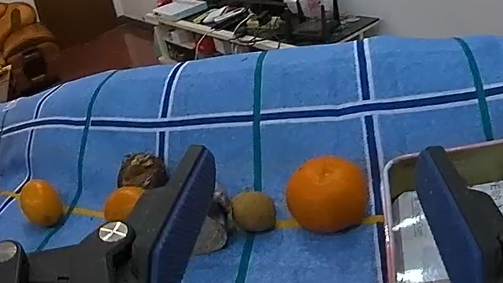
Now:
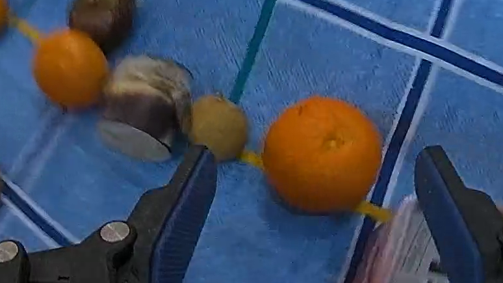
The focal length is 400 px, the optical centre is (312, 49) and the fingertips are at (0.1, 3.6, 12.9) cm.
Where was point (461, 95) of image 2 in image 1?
[401, 125]
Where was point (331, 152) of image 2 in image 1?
[328, 178]
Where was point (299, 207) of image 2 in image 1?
[326, 230]
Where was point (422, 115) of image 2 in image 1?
[382, 149]
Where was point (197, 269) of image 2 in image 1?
out of view
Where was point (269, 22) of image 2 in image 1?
[260, 140]
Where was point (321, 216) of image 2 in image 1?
[345, 232]
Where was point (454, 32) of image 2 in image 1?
[376, 91]
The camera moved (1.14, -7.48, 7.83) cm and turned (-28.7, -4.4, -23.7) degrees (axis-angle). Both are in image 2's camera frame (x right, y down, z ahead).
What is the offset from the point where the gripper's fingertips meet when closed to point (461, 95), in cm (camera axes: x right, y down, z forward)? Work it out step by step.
In image 1: (401, 125)
Lens distortion: small
Without the rotation = (401, 125) rotated by (28.7, 4.4, 23.7) degrees = (437, -37)
Shift in y = -37 - 95 = -132 px
Pixels from centre = -37 - 49 = -86 px
Depth = (focal length × move down - pixels from centre × move ahead) / shift = (400 × (-7.48) - (-86) × 7.83) / (-132) = (-2992 - (-673.38)) / (-132) = -2318.62 / (-132) = 17.6 cm
Right of the camera ≈ 6.9 cm
Down from the camera ≈ 2.2 cm
From the fingertips = (right, down, depth) - fingertips = (6.9, 2.2, 17.6) - (0.1, 3.6, 12.9) = (6.8, -1.4, 4.7) cm
Is that point where the fingertips would close? no
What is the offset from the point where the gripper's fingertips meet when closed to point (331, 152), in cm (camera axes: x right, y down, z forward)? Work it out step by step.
In image 1: (328, 178)
Lens distortion: small
Without the rotation = (328, 178) rotated by (28.7, 4.4, 23.7) degrees = (347, -20)
Shift in y = -20 - 152 = -172 px
Pixels from centre = -20 - 49 = -69 px
Depth = (focal length × move down - pixels from centre × move ahead) / shift = (400 × (-7.48) - (-69) × 7.83) / (-172) = (-2992 - (-540.27)) / (-172) = -2451.73 / (-172) = 14.3 cm
Right of the camera = (x - centre x) × depth / focal length = (331 - 312) × 14.3 / 400 = 0.7 cm
Down from the camera = (y - centre y) × depth / focal length = (152 - 49) × 14.3 / 400 = 3.7 cm
From the fingertips = (right, down, depth) - fingertips = (0.7, 3.7, 14.3) - (0.1, 3.6, 12.9) = (0.6, 0.1, 1.4) cm
Is that point where the fingertips would close? maybe
